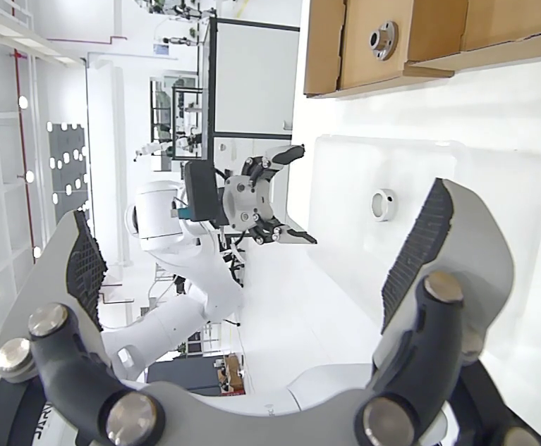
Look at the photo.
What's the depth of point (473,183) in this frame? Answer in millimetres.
356 mm.

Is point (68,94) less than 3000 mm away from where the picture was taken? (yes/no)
No.

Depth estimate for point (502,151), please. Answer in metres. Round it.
0.32 m.

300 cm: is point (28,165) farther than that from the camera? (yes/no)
Yes.

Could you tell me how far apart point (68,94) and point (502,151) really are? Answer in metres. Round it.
6.75 m.

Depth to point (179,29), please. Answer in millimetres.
5384 mm.

